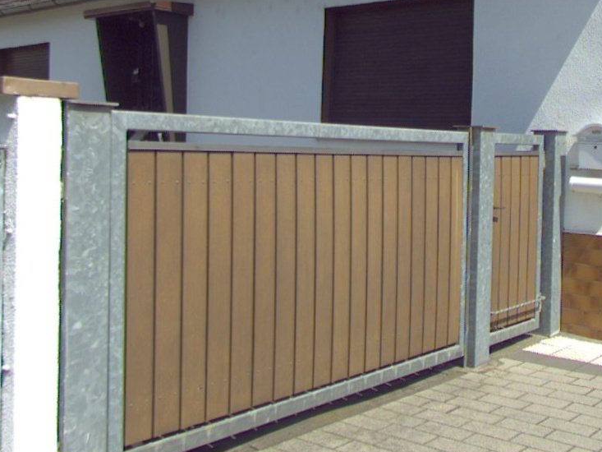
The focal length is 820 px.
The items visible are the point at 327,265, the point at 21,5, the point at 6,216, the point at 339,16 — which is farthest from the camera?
the point at 21,5

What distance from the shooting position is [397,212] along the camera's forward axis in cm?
503

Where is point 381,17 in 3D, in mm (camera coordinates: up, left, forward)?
(2020, -811, 8081)

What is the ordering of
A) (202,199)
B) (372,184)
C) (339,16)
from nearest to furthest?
(202,199)
(372,184)
(339,16)

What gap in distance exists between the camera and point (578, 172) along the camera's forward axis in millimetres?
6551

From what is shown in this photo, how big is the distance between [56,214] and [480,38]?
16.2 feet

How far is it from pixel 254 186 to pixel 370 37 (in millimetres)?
4497

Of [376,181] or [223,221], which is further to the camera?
[376,181]

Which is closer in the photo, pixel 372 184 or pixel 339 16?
pixel 372 184

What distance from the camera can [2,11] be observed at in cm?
1227

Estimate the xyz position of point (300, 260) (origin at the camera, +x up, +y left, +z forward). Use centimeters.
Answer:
(-17, 0, 434)

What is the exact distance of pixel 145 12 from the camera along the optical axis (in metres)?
9.76

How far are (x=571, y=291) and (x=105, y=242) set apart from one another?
4549 mm

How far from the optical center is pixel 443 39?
7555mm

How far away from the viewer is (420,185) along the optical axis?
5.19 m

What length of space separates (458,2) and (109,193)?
504 cm

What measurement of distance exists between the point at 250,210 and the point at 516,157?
9.41 ft

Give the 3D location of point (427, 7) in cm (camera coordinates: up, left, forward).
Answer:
(202, -122, 771)

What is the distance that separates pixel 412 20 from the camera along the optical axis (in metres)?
7.80

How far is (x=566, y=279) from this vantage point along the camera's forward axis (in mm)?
6701

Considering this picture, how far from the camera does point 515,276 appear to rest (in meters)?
6.25

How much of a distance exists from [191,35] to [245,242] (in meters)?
6.23

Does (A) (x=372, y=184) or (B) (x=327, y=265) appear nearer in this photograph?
(B) (x=327, y=265)
